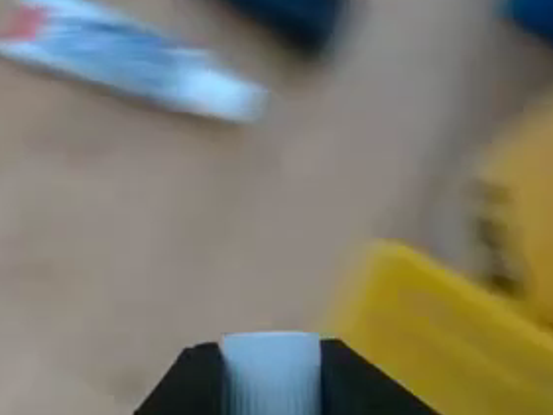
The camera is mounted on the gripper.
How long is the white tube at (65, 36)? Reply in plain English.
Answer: A ruler laid along the white tube at (65, 36) would read about 0.105 m.
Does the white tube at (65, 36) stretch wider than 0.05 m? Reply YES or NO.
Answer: NO
